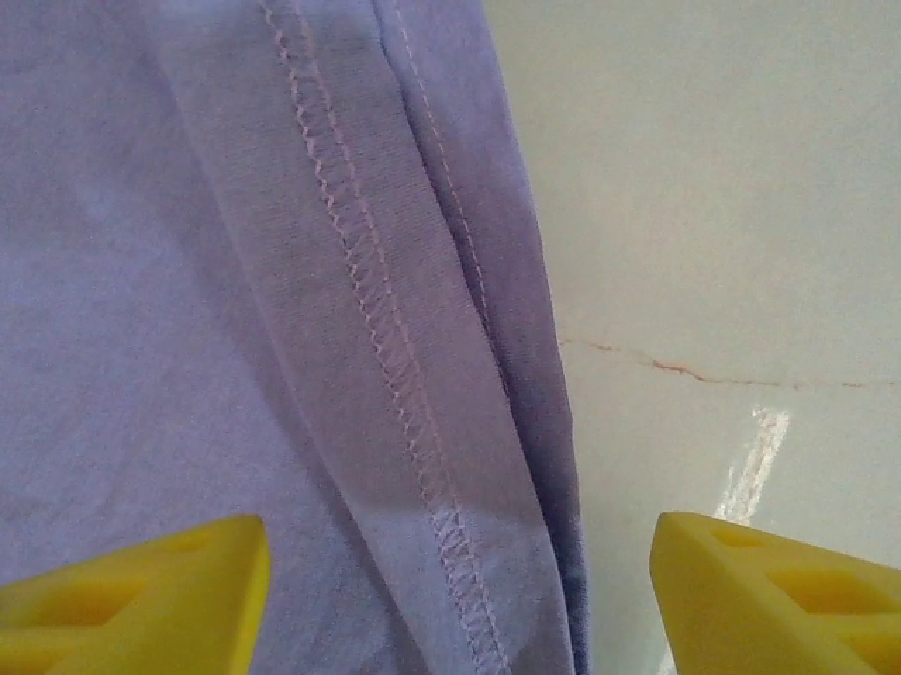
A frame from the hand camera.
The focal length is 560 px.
To center on the fabric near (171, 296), the arm must translate left.
The gripper's remaining advance to be level with the fabric is 7 cm.
